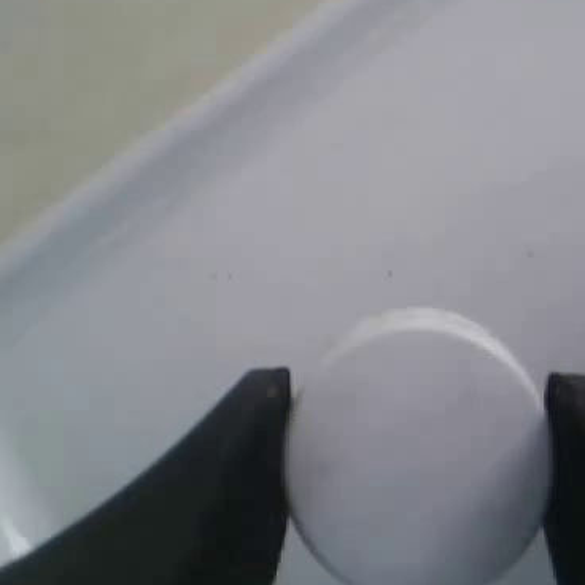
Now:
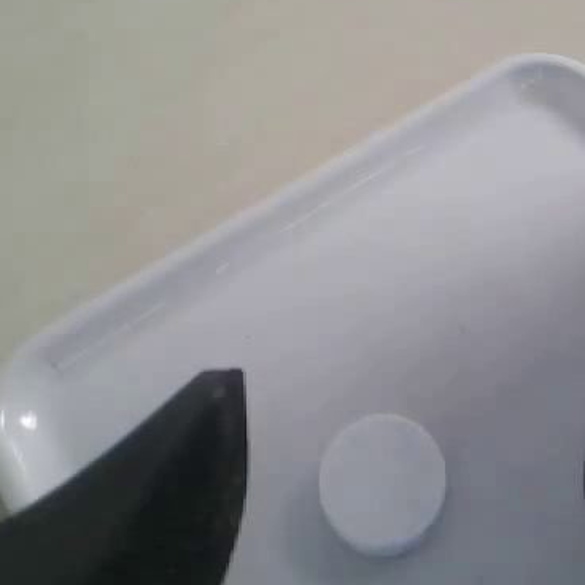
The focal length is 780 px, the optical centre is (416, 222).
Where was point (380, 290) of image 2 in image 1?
[407, 182]
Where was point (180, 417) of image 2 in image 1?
on the gripper
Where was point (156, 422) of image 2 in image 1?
on the gripper
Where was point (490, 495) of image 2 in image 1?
hidden
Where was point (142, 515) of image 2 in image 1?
on the gripper
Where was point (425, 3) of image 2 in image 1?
out of view
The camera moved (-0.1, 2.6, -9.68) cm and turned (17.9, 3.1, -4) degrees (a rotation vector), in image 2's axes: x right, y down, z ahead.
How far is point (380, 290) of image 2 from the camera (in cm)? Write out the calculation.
In image 1: (407, 182)
Lens distortion: small
Corrected for the turn = (407, 182) rotated by (-17.9, -3.1, 4) degrees = (358, 428)
Shift in y = 428 - 290 = 138 px
Pixels from centre = 428 - 222 = 206 px
Depth = (focal length * move down - pixels from centre * move ahead) / shift = (780 * 2.6 - 206 * (-9.68)) / 138 = (2028 - (-1994.08)) / 138 = 4022.08 / 138 = 29.1 cm
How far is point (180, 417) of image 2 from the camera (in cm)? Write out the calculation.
In image 1: it moves with the camera, so can't triangulate
Depth ≈ 9.8 cm
